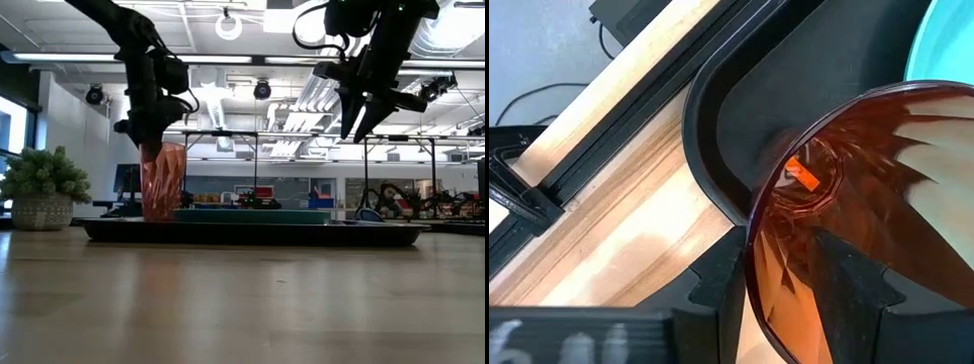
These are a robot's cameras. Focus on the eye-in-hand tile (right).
1. I need to center on the black clamp located at <495, 173>. Shift left or right?
left
2. Tool tip moves 200 mm along its heading. Still short of the black clamp located at <495, 173> afterwards?
no
